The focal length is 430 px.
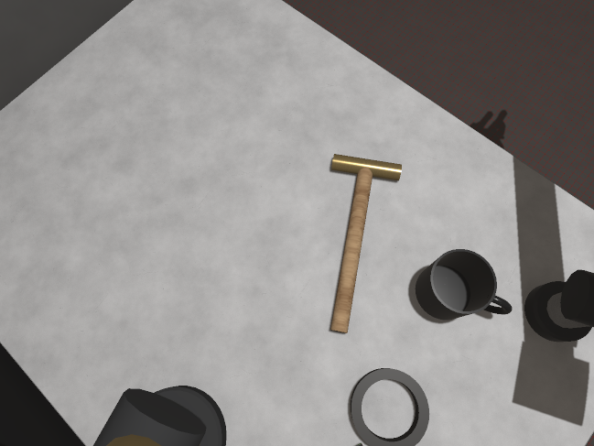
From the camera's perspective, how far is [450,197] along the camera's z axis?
0.68 metres

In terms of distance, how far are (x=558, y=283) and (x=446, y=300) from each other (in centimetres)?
15.5

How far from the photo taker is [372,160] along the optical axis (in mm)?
682

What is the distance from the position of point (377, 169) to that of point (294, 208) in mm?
147

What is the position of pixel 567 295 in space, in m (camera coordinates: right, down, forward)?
(0.333, 0.089, 0.525)

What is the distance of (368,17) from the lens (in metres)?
1.55

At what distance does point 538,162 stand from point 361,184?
964 mm

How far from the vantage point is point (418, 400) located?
0.58 m

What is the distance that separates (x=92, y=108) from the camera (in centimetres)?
77.4

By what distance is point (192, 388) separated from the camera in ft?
1.98

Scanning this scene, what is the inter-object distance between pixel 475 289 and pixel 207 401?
0.40 m

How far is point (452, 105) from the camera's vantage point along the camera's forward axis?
142.8 cm

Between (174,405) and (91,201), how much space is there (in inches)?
14.82

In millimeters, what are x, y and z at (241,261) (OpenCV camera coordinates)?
(-87, 60, 674)

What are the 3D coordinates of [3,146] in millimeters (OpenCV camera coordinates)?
(-520, -135, 763)

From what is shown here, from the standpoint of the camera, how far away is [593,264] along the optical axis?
636 mm

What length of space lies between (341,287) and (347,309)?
32 millimetres

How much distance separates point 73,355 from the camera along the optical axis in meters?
0.65
